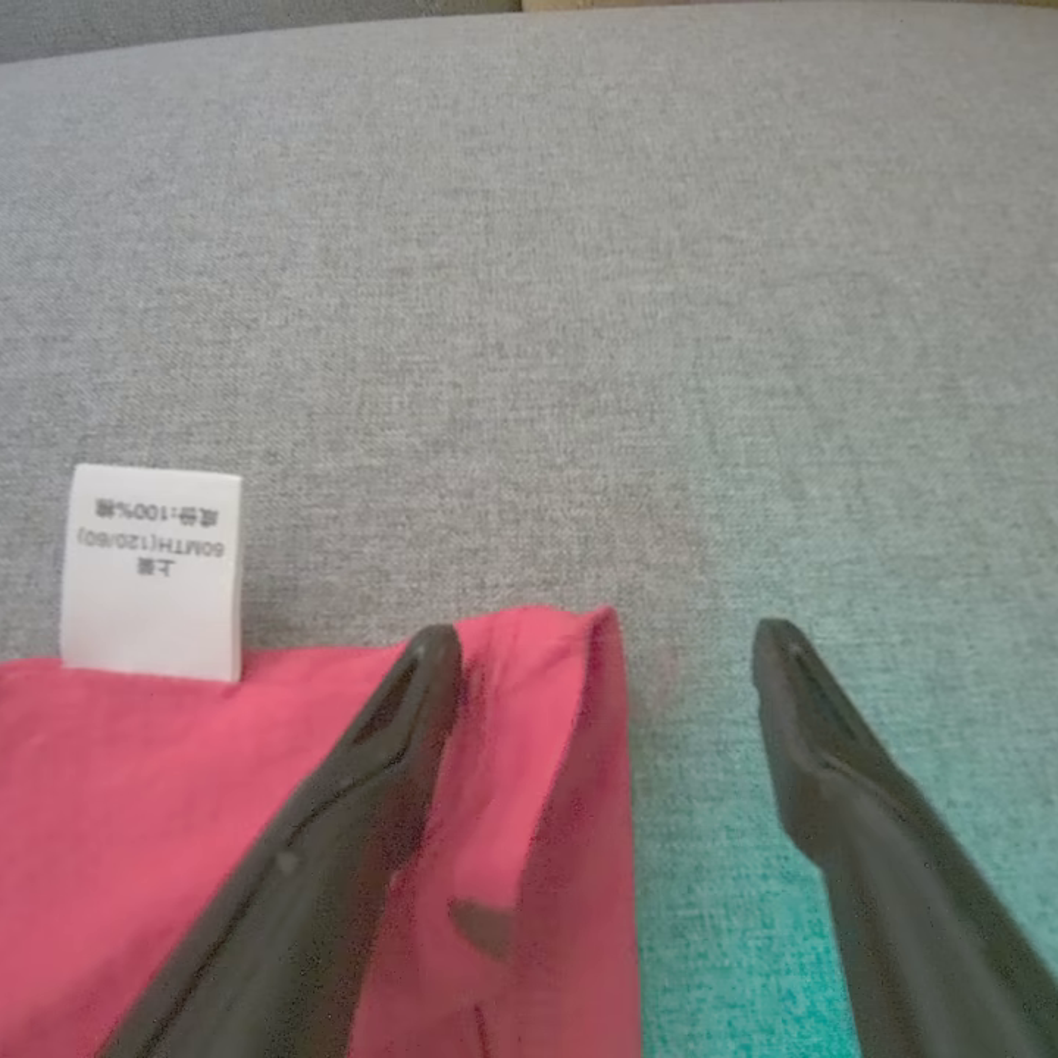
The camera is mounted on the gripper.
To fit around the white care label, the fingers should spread 3 centimetres.
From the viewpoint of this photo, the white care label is 11 centimetres away.
